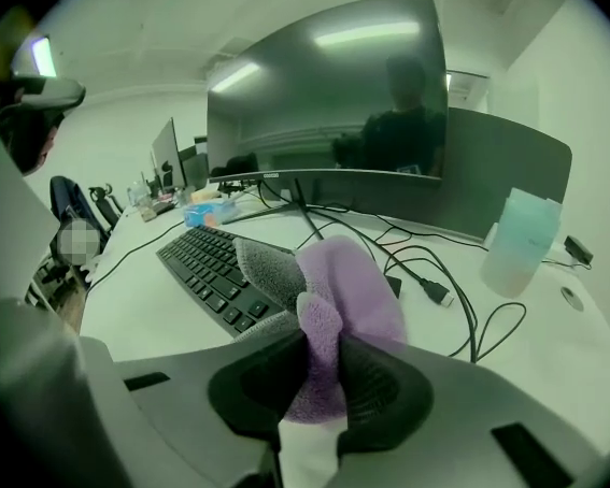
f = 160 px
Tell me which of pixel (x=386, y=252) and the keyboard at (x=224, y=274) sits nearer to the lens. The keyboard at (x=224, y=274).
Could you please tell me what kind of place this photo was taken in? It appears to be an office, with items set out on a white desk.
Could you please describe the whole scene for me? A gripper is holding a purple and grey cloth over a white desk in an office. On the desk are a black keyboard, a large curved monitor with a dark, reflective screen, several black cables and a translucent bluish cup-like container. Farther back on the left are more monitors, a blue box and some chairs.
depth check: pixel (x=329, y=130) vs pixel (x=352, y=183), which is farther Pixel (x=352, y=183).
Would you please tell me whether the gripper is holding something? Yes, a purple and grey cloth.
